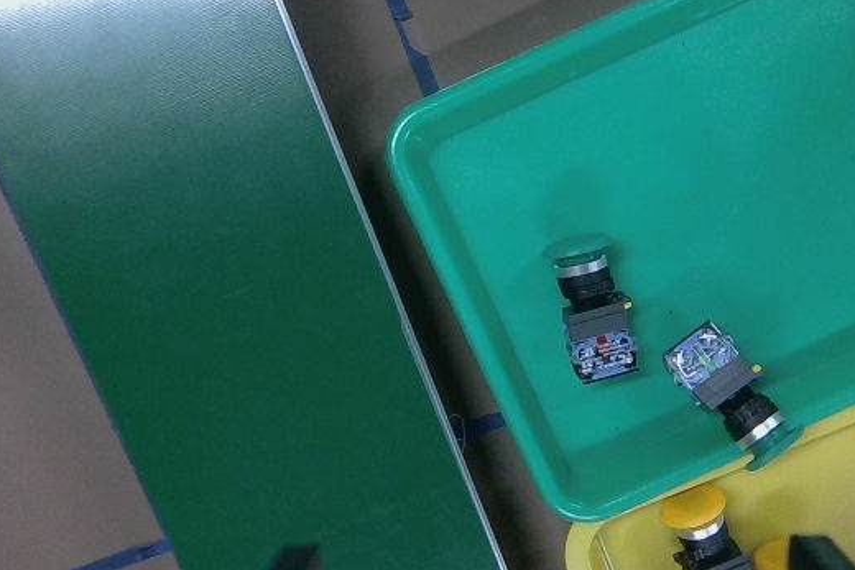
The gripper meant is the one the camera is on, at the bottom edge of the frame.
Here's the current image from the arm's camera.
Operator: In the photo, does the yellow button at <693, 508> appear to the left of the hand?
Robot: no
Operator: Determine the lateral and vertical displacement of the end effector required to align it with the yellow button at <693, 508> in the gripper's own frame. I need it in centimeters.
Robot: You'd move 10.2 cm to the right and 10.2 cm down.
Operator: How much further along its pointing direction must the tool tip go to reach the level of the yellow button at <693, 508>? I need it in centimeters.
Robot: 27.0 cm along the approach axis.
